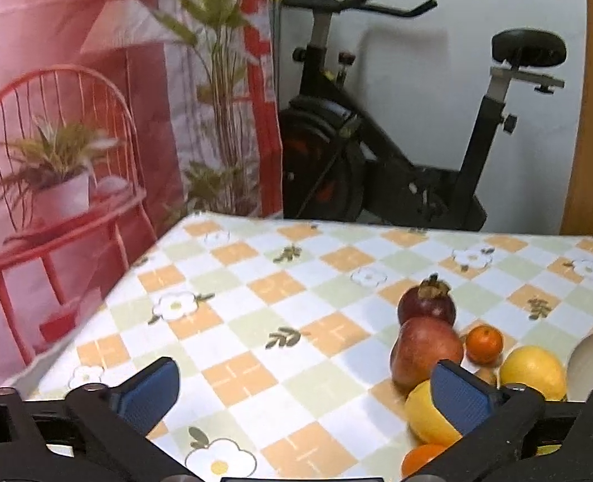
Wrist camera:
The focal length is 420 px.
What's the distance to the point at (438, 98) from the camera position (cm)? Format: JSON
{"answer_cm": 129.7}
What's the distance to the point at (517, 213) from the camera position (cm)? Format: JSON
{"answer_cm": 127.5}
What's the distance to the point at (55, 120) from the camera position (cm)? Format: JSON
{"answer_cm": 72.3}
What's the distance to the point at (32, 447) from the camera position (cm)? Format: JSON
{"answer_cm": 6.1}
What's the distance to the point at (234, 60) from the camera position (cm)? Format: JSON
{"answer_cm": 106.2}
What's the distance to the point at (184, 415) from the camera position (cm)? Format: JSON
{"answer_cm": 32.8}
